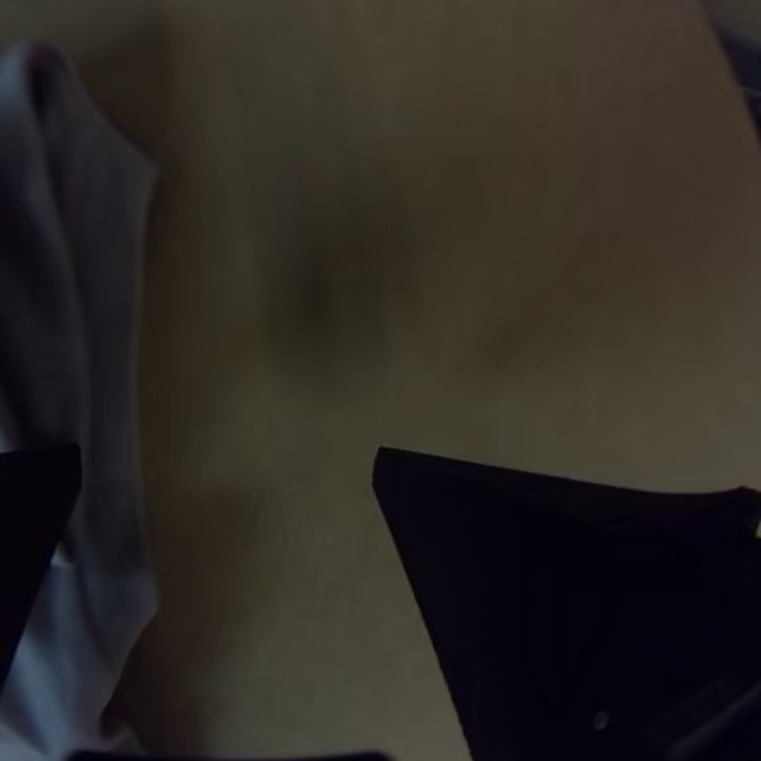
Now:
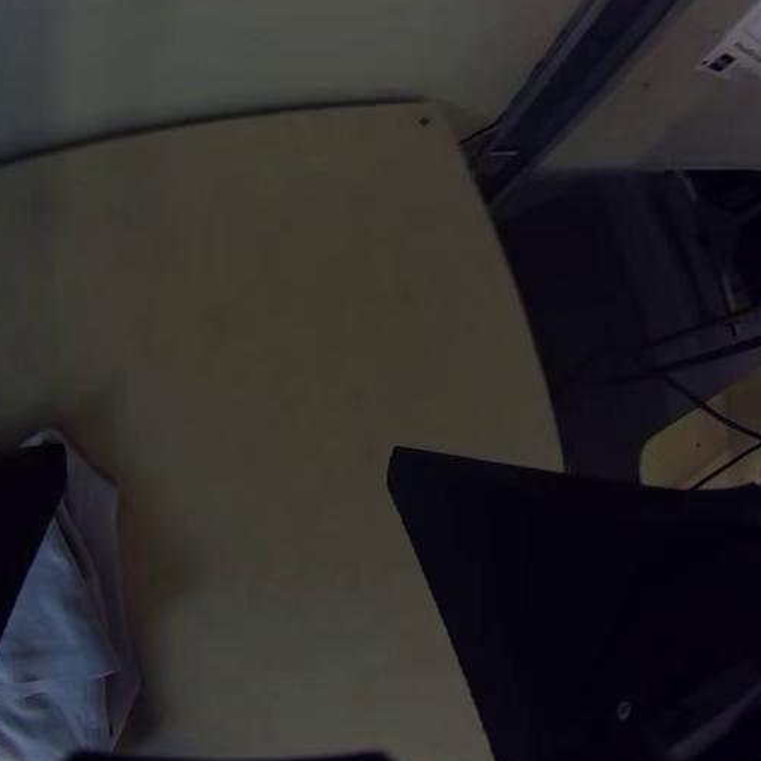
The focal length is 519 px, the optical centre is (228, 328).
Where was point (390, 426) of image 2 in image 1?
[621, 147]
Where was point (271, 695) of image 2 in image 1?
[409, 630]
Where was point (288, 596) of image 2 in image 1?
[473, 420]
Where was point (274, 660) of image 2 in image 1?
hidden
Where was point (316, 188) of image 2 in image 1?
out of view
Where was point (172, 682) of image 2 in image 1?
[221, 591]
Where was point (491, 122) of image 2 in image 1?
out of view
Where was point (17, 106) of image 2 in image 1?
out of view
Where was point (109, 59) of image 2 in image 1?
out of view
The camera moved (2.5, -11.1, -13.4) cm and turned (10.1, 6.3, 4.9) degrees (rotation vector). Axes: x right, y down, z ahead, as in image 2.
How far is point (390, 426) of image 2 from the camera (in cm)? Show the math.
Same point in image 1: (621, 147)
Lens distortion: too large to triangulate
Depth ≈ 30.1 cm
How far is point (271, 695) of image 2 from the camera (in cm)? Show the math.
Same point in image 1: (409, 630)
Lens distortion: too large to triangulate
Depth ≈ 25.5 cm
